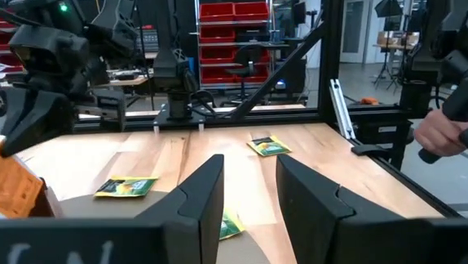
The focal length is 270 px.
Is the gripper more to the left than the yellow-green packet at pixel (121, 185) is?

No.

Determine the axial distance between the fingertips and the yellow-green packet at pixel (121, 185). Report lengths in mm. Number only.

240

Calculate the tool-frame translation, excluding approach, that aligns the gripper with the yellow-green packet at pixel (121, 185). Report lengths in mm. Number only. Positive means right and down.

[-170, 169]

